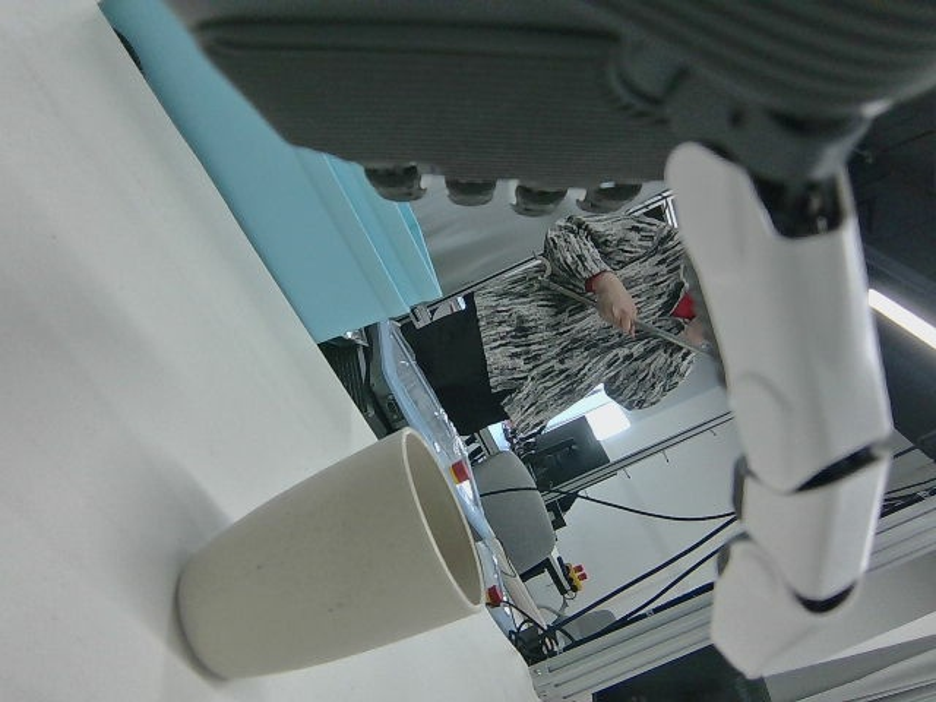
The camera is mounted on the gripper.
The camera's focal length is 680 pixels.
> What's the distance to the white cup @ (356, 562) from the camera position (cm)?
23.7
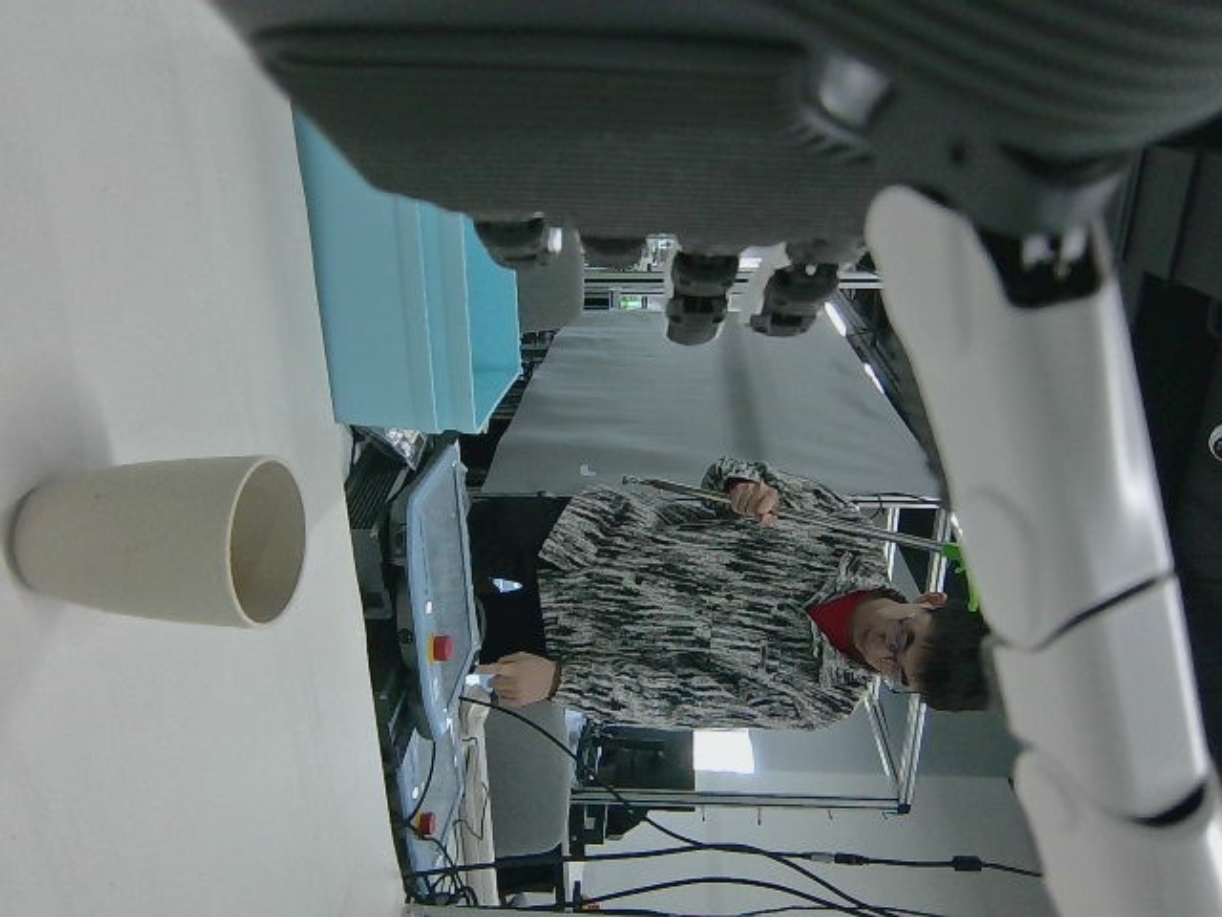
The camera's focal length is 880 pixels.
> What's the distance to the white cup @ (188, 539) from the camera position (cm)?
36.0
